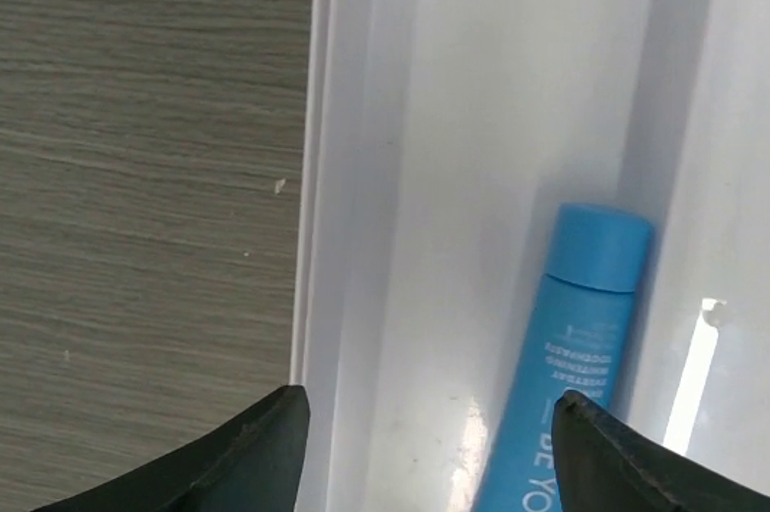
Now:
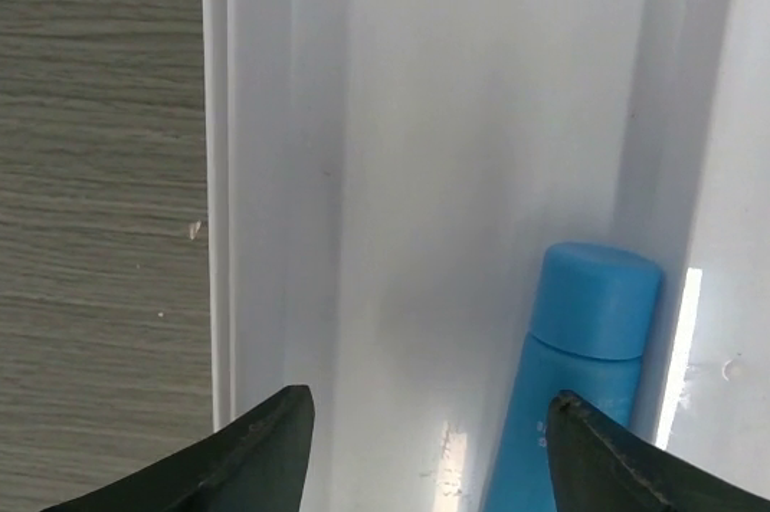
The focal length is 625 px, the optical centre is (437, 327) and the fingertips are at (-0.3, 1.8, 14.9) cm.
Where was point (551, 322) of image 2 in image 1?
[562, 260]
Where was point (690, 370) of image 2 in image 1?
[674, 315]
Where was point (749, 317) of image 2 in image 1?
[723, 273]
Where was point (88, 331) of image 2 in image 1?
[186, 266]
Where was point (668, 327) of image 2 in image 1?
[657, 276]
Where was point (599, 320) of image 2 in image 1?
[601, 257]
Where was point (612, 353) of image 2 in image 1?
[611, 285]
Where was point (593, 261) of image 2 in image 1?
[596, 212]
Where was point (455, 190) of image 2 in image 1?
[489, 158]
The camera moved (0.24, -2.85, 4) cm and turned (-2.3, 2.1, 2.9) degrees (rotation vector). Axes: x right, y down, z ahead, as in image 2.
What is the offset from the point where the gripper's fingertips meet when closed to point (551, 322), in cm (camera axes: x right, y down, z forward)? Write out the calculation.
Same point in image 1: (562, 260)
Lens distortion: small
Corrected for the turn = (562, 260) rotated by (2.3, -2.1, -2.9) degrees = (535, 229)
Parallax in y = 229 - 322 = -93 px
Pixels from centre = 229 - 327 = -98 px
Depth = (focal length * move down - pixels from centre * move ahead) / parallax = (625 * (-2.85) - (-98) * 4) / (-93) = (-1781.25 - (-392)) / (-93) = -1389.25 / (-93) = 14.9 cm
Right of the camera = (x - centre x) * depth / focal length = (551 - 437) * 14.9 / 625 = 2.7 cm
Down from the camera = (y - centre y) * depth / focal length = (322 - 327) * 14.9 / 625 = -0.1 cm
Offset = (right, down, depth) - fingertips = (2.7, -0.1, 14.9) - (-0.3, 1.8, 14.9) = (3.0, -1.9, 0.0) cm
Is that point where the fingertips would close? maybe
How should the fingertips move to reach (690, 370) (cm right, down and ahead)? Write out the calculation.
Same point in image 1: (674, 315)
Lens distortion: small
Corrected for the turn = (674, 315) rotated by (2.3, -2.1, -2.9) degrees = (647, 279)
Parallax in y = 279 - 370 = -91 px
Pixels from centre = 279 - 327 = -48 px
Depth = (focal length * move down - pixels from centre * move ahead) / parallax = (625 * (-2.85) - (-48) * 4) / (-91) = (-1781.25 - (-192)) / (-91) = -1589.25 / (-91) = 17.5 cm
Right of the camera = (x - centre x) * depth / focal length = (690 - 437) * 17.5 / 625 = 7.1 cm
Down from the camera = (y - centre y) * depth / focal length = (370 - 327) * 17.5 / 625 = 1.2 cm
Offset = (right, down, depth) - fingertips = (7.1, 1.2, 17.5) - (-0.3, 1.8, 14.9) = (7.4, -0.6, 2.6) cm
Is that point where the fingertips would close? no
